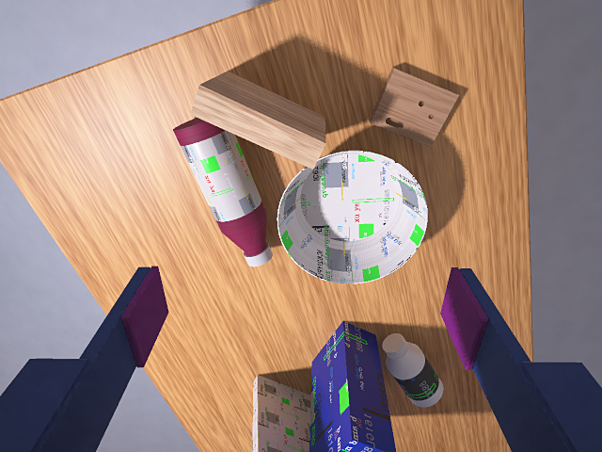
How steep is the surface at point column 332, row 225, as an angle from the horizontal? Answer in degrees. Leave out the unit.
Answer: 0
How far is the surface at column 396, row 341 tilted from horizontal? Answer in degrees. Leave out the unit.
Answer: 90
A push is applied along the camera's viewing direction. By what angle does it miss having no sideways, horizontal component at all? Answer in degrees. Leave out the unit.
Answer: 28
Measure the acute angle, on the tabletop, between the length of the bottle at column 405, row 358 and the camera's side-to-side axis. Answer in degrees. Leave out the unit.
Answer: 58
